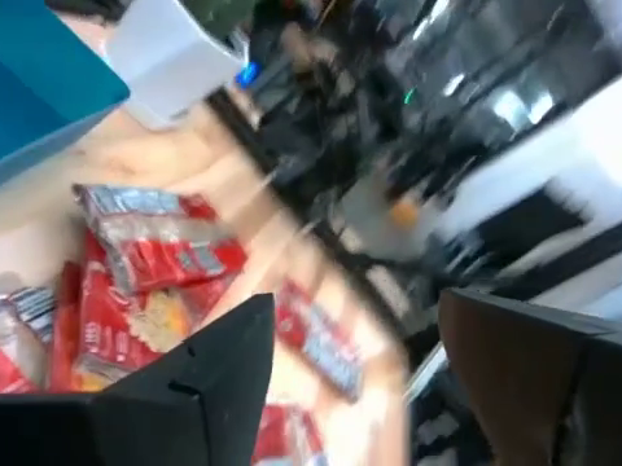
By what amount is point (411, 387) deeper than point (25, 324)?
Looks like 44.1 cm.
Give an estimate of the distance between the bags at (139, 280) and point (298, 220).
Just about 42.7 cm.
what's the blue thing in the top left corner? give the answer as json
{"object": "blue box or bin"}
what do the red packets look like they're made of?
shiny plastic or foil
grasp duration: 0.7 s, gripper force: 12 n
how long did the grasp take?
the grasp took 0.7 s.
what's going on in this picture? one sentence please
a tilted, blurry view from a gripper's camera shows several shiny red packets on a light tabletop, with a blue container in the corner and dark clutter in the background.
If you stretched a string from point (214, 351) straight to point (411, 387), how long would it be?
It comes to 69.7 cm.
